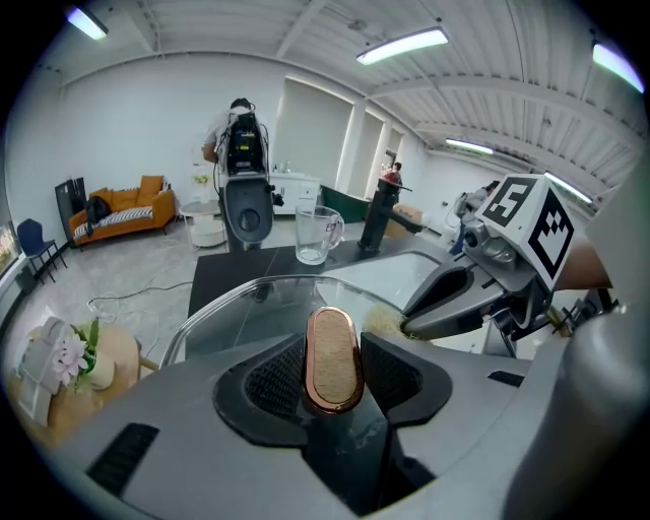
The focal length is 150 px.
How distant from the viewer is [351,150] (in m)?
2.958

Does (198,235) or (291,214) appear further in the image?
(291,214)

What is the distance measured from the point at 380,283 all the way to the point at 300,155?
306.5cm

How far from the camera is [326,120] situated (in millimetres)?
2375

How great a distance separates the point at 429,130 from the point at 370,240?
15.603 ft

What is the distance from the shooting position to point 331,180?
10.547 feet

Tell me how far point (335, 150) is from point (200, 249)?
305.8 centimetres

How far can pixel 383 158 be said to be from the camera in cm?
355.4

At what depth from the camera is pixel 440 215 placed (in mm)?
4325

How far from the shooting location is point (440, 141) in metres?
3.440

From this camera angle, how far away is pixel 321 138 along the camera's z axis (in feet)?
8.365

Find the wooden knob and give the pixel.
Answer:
(332, 355)

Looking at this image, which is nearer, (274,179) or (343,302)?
(343,302)

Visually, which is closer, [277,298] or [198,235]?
[277,298]

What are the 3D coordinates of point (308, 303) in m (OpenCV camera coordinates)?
(-0.031, 0.063, 0.215)

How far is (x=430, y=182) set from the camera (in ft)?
14.318

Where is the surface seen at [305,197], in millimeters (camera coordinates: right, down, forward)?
(-418, -1055, 2492)

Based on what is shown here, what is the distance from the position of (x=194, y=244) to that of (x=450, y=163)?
6.500m
